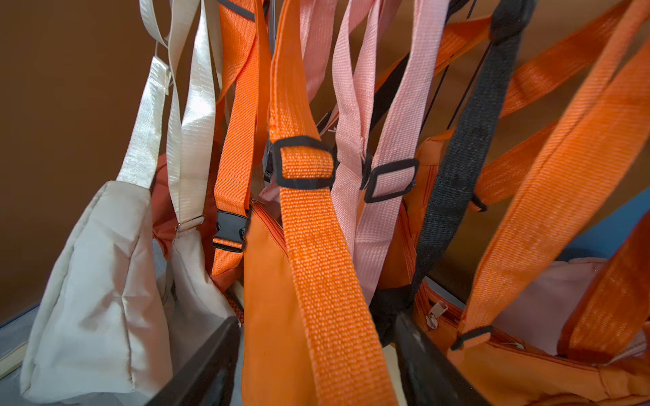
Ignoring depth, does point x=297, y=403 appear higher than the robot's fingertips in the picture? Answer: No.
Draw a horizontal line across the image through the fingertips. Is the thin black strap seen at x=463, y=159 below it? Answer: No.
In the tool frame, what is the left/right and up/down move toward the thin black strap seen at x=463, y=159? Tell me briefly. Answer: Move the gripper 0.091 meters right and 0.044 meters up.
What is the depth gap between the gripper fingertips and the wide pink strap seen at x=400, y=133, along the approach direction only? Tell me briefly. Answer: 0.088 meters forward.
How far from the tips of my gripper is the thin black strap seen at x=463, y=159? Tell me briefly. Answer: My estimate: 0.127 meters.
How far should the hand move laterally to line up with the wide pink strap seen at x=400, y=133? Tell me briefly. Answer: For the wide pink strap seen at x=400, y=133: 0.052 meters right.
